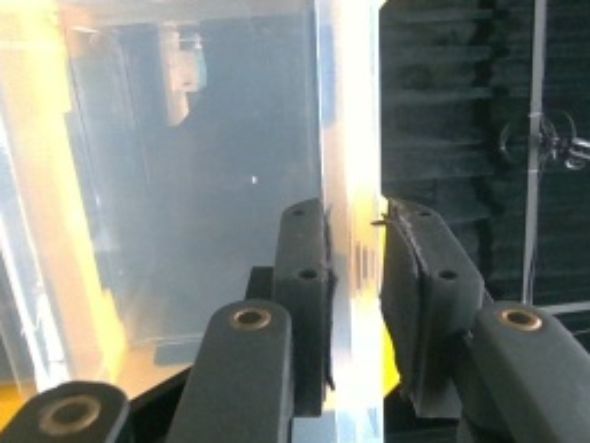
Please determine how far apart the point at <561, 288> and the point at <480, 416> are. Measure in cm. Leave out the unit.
232

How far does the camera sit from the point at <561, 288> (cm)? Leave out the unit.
208

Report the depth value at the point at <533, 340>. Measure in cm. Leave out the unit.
7

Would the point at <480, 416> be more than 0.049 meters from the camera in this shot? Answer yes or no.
Yes

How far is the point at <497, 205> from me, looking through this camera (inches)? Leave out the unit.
78

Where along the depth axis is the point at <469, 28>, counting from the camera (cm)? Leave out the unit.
186

